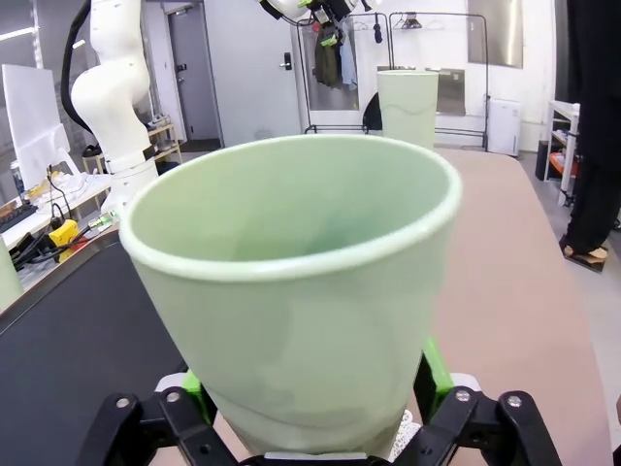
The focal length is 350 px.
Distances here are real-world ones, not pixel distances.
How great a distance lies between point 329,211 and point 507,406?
0.084 meters

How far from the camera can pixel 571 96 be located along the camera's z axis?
2.837m

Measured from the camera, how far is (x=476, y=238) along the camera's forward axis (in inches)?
13.72

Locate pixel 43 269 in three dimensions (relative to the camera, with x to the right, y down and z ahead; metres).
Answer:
(-0.657, 0.066, 0.670)

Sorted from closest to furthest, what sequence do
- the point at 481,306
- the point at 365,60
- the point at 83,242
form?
the point at 481,306
the point at 83,242
the point at 365,60

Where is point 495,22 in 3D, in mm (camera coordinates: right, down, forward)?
(1828, -2229, 2765)

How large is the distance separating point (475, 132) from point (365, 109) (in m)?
1.241

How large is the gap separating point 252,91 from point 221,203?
14.082 feet

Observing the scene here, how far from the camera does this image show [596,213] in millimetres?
1495

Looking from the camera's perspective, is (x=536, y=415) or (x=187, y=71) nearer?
(x=536, y=415)

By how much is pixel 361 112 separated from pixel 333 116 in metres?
0.335

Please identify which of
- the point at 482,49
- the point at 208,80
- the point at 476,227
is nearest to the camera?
the point at 476,227

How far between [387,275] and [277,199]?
2.70 inches

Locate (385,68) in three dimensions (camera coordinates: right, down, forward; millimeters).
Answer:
(747, -1847, 3397)

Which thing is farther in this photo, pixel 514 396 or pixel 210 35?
pixel 210 35

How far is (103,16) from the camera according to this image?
496 mm

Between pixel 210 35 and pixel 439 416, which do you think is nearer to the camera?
pixel 439 416

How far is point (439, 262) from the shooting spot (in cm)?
6.7

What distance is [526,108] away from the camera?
312.2cm

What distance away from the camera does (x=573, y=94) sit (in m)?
2.788

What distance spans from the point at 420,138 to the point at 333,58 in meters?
3.427

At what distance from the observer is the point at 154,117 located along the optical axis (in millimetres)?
3224

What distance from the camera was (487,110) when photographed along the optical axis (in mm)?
3185
